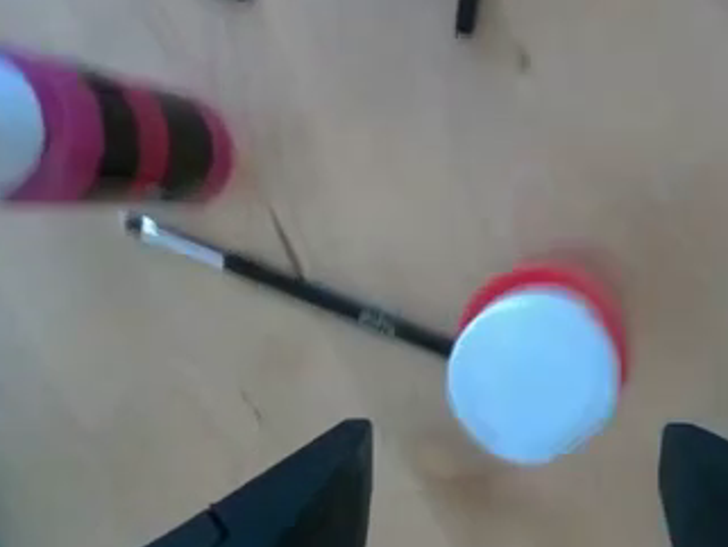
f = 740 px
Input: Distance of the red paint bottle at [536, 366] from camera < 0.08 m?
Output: no
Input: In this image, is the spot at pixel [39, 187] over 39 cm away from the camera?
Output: no
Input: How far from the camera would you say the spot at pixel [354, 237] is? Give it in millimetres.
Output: 223 mm
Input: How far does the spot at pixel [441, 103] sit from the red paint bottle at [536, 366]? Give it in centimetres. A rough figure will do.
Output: 12 cm
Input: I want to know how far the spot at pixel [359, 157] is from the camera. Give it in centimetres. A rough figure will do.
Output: 22 cm
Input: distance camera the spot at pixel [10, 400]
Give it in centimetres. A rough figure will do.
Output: 26 cm
